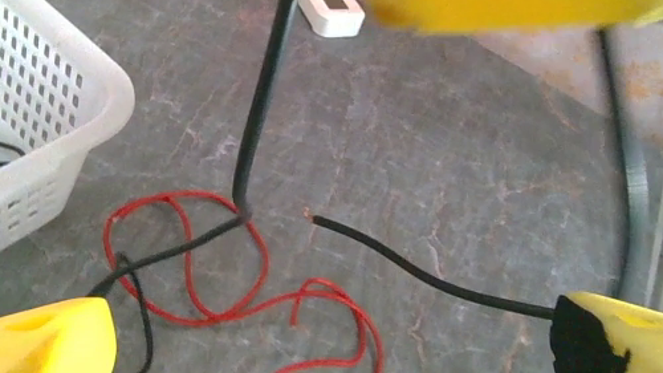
By how much should the gripper move forward to bring its tips level with the white basket at (0, 68)? A rough figure will do.

241 millimetres

Which way is the white basket at (0, 68), left or right of the gripper jaws?

left

